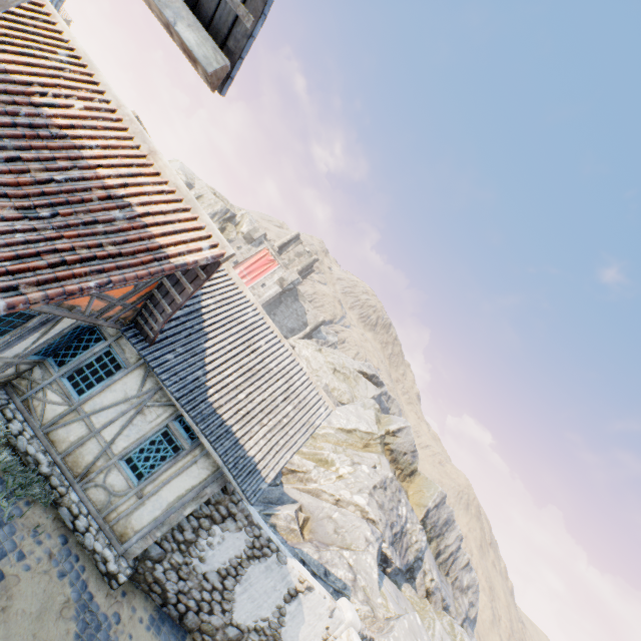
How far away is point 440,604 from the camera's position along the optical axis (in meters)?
23.0

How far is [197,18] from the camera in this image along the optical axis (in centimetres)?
324

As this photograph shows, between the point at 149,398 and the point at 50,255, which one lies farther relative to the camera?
the point at 149,398

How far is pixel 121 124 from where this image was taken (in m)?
6.03

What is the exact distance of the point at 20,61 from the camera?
5.28 meters

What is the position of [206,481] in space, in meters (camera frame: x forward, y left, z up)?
(7.77, 2.75, -3.89)

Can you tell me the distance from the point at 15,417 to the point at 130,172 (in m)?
6.34

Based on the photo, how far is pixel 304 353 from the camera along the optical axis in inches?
1670

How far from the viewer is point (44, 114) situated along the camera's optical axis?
16.6ft

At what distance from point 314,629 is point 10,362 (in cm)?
1046

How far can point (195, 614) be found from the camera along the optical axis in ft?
26.9

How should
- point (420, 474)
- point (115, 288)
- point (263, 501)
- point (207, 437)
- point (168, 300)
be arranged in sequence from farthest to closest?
point (420, 474)
point (263, 501)
point (207, 437)
point (168, 300)
point (115, 288)

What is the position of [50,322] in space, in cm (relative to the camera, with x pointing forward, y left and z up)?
(643, 542, -3)

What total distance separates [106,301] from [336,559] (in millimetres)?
14109

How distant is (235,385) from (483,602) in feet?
221

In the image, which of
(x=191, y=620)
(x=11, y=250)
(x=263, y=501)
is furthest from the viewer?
(x=263, y=501)

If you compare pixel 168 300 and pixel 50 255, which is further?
pixel 168 300

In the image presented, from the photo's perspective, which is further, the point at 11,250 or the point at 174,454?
the point at 174,454

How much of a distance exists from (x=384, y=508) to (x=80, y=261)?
21566mm

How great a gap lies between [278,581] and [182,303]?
7957 mm

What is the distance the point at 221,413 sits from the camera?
805cm

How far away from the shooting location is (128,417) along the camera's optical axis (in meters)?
7.78

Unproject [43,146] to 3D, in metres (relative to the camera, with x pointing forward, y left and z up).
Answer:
(4.82, 4.16, 2.61)
